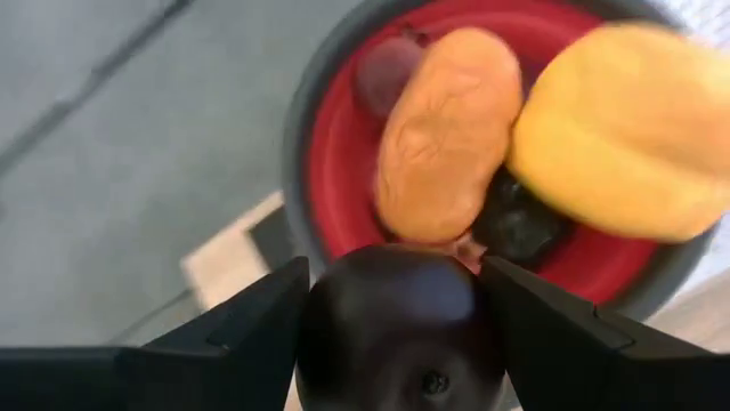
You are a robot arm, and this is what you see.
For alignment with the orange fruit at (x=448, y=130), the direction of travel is right.
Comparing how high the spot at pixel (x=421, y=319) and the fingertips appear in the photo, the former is lower.
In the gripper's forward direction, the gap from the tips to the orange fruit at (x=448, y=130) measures 2.1 in.
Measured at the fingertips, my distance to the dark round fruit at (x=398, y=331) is 1.2 in.
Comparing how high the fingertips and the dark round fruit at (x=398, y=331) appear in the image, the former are higher.
